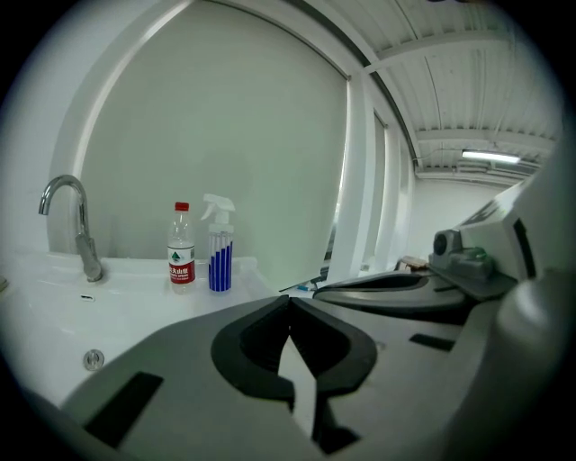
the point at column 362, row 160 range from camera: 976 mm
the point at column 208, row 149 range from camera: 493 mm
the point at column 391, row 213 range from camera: 1641 mm
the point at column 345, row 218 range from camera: 1081 mm
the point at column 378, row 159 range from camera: 1533 mm
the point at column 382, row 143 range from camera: 1623 mm
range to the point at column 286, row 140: 725 mm
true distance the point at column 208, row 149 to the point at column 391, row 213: 2151 mm
